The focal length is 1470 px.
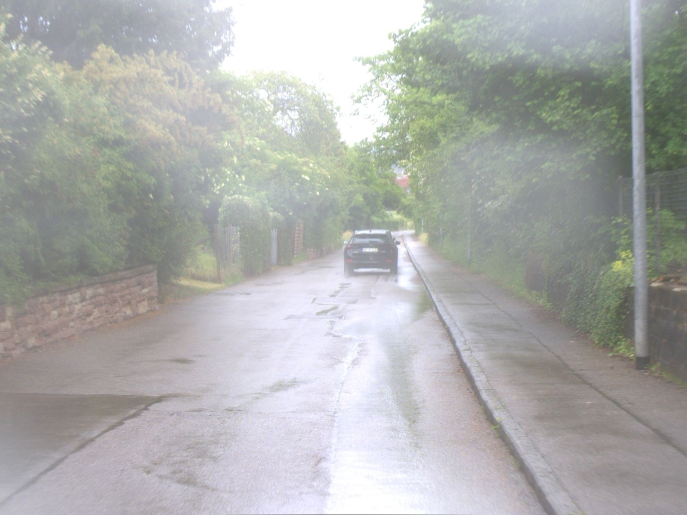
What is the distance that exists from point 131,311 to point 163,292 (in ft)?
8.33

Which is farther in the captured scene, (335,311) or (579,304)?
(335,311)

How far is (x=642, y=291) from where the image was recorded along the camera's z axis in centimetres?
1516

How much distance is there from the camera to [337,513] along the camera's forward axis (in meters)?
8.06

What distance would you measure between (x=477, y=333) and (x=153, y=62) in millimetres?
7202

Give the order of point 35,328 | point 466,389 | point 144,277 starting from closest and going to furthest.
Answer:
point 466,389 → point 35,328 → point 144,277

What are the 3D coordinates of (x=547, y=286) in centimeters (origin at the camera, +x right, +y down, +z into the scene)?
(366, 52, 2639)

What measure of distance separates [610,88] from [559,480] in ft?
32.3

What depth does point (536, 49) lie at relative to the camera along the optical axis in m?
17.7

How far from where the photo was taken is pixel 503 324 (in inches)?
857

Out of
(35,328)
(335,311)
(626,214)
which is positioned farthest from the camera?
(335,311)

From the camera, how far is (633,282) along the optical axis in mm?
16193

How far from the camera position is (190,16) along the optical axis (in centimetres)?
2526

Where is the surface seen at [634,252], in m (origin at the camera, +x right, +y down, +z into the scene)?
(3.32, -0.05, 16.82)

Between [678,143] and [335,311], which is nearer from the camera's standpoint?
[678,143]

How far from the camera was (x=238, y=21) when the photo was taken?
26453 mm

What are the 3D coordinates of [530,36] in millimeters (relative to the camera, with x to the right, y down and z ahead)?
(2267, -2672, 17865)

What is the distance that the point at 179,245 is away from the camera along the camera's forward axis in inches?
1079

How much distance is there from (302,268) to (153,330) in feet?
120

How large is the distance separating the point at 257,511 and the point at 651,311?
6934 millimetres

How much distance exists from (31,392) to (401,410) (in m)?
3.82

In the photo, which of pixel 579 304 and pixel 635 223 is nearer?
pixel 635 223

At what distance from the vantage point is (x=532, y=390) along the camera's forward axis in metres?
13.2
